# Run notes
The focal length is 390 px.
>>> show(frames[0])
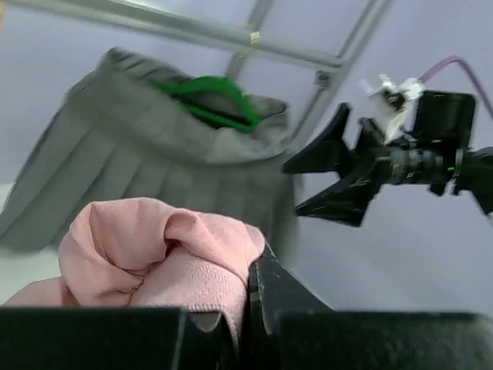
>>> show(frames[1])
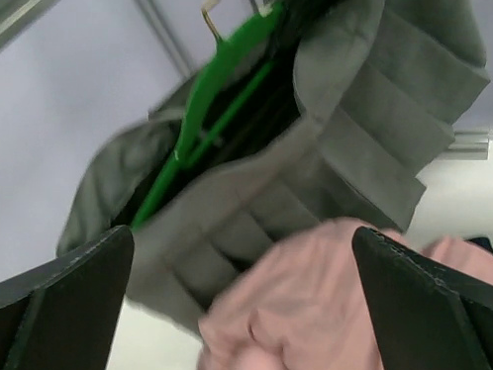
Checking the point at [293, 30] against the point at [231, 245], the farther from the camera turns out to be the point at [231, 245].
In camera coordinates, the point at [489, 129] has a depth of sixty-six centimetres.
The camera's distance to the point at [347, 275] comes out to twenty-nine centimetres.
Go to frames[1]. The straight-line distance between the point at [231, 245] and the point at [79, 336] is twenty-three centimetres.
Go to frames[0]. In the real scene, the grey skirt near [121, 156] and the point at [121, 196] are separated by seven centimetres, point to point.
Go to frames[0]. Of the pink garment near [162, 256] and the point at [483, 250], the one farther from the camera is the point at [483, 250].
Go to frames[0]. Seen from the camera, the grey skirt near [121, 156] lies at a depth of sixty-two centimetres.
